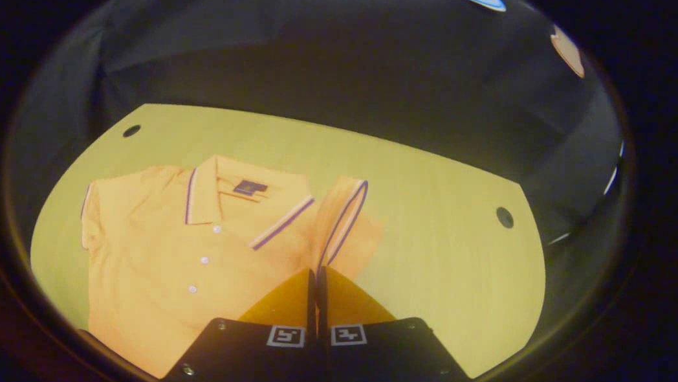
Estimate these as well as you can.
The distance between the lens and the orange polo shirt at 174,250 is 17 centimeters.
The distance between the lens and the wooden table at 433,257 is 24 centimeters.
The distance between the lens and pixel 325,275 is 13 centimeters.
